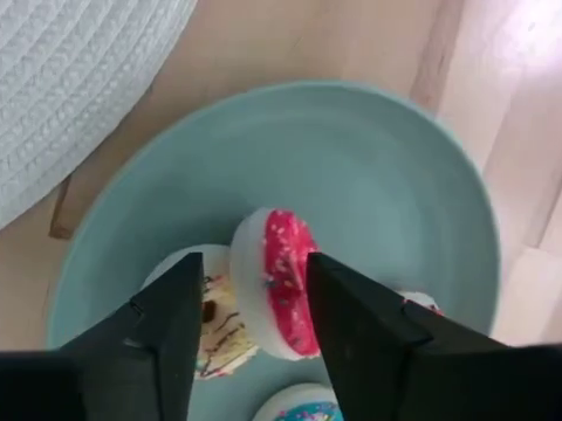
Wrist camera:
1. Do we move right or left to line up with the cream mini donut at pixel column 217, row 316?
Left.
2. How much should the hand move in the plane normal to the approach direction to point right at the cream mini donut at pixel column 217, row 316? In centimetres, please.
1.4 cm left, 2.2 cm down.
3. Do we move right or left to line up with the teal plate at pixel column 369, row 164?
Right.
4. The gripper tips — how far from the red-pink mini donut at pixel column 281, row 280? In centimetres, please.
0.6 cm.
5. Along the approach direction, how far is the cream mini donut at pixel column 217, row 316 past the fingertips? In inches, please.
0.4 in.
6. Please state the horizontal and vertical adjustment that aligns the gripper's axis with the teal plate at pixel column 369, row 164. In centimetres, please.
4.5 cm right, 2.1 cm up.
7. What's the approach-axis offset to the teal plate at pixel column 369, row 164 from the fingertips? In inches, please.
1.9 in.
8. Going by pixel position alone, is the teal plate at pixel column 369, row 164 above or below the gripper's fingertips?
Above.
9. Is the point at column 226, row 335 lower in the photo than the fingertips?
Yes.
